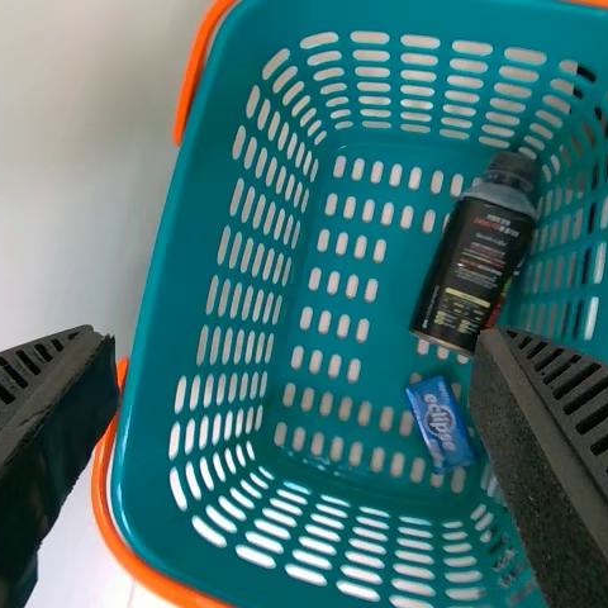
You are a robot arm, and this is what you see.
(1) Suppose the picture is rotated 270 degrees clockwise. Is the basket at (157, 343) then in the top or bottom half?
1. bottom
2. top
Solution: 1
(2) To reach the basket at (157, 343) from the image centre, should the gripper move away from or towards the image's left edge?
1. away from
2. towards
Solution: 2
